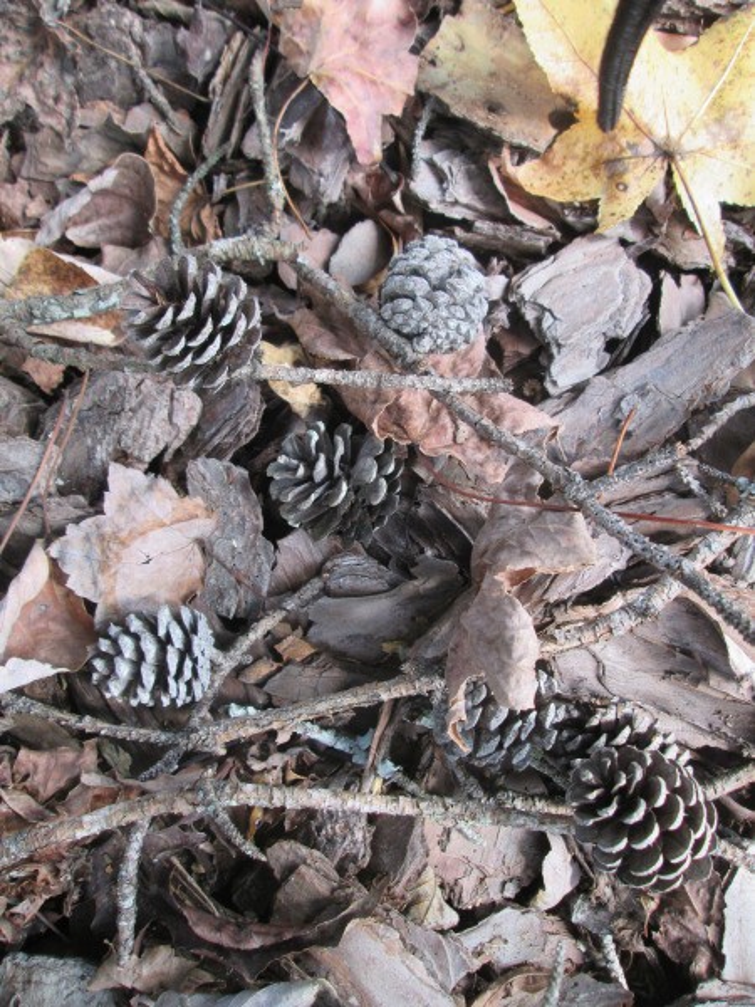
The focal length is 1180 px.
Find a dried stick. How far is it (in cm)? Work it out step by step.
Pixel: (371, 380)
Edge pixels: (234, 373), (509, 386)
Size in the image = sqrt((509 - 234)**2 + (386 - 373)**2) = 275 px
Actual size ~ 9.1 cm
Distance from the camera = focal length * actual size / size in the image = 1180 * 9.1 / 275 = 39.0 cm
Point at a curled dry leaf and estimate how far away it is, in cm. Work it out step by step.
Pixel: (421, 405)
Edge pixels: (291, 321), (549, 428)
Size in the image = sqrt((549 - 291)**2 + (428 - 321)**2) = 279 px
Actual size ~ 9.8 cm
Distance from the camera = focal length * actual size / size in the image = 1180 * 9.8 / 279 = 41.4 cm
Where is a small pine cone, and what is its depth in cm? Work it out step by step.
Pixel: (643, 818)
Edge pixels: (583, 761), (705, 876)
Size in the image = sqrt((705 - 583)**2 + (876 - 761)**2) = 168 px
Actual size ~ 5.5 cm
Distance from the camera = focal length * actual size / size in the image = 1180 * 5.5 / 168 = 38.6 cm
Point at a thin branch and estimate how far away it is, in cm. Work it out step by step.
Pixel: (229, 667)
Edge pixels: (145, 779), (314, 578)
Size in the image = sqrt((314 - 145)**2 + (779 - 578)**2) = 263 px
Actual size ~ 9.1 cm
Distance from the camera = focal length * actual size / size in the image = 1180 * 9.1 / 263 = 40.8 cm
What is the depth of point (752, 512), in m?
0.403
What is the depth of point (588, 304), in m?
0.435
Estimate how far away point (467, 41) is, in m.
0.434
